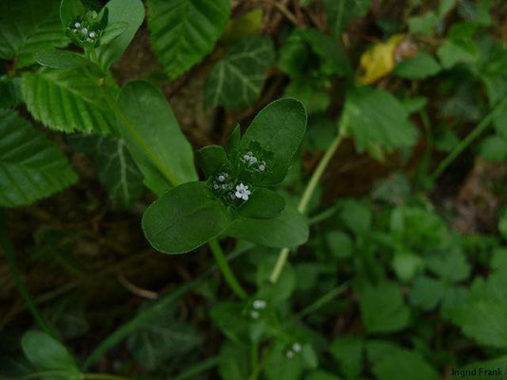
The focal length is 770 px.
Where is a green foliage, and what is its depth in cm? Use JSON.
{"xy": [154, 137], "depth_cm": 18.6}
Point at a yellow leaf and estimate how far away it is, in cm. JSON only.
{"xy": [379, 60], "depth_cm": 23.6}
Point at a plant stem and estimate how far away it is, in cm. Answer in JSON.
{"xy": [153, 310], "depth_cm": 22.7}
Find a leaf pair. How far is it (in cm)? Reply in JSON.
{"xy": [207, 200], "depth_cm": 16.9}
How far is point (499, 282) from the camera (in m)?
0.23
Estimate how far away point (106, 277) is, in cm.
25.2
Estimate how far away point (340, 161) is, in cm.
27.3
